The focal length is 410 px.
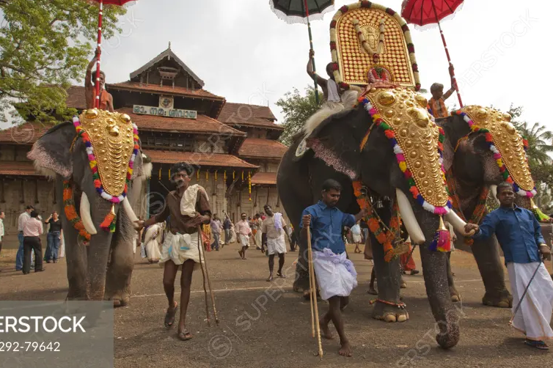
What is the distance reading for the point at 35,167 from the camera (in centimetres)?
563

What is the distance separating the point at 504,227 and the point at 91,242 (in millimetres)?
4211

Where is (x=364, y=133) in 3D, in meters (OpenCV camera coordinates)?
(1.01, -0.58, 4.67)

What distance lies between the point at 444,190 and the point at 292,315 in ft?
7.42

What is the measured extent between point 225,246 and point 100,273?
1476cm

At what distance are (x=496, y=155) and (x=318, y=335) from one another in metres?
3.45

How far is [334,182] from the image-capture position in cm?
387

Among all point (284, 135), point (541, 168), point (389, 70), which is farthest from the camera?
point (284, 135)

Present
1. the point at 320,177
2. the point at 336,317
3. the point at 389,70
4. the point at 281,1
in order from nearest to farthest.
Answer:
the point at 336,317 < the point at 320,177 < the point at 389,70 < the point at 281,1

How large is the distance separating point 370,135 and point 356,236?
13.9m

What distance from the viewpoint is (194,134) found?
20.7 meters

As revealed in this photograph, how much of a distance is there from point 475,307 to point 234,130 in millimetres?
16873

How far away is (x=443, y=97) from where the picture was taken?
6.92 m

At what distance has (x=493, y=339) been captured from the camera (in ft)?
12.7

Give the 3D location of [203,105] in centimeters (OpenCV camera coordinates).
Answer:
(-419, -454, 2335)

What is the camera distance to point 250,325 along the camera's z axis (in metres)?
4.41

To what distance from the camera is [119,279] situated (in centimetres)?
544

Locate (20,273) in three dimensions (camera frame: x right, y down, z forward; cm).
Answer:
(-592, 207, 958)

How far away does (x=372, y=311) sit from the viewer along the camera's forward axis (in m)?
5.04

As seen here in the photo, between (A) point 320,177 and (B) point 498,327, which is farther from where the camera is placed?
(A) point 320,177

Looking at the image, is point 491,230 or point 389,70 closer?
point 491,230

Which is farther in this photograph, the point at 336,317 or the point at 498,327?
the point at 498,327

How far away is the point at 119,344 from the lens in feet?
12.3
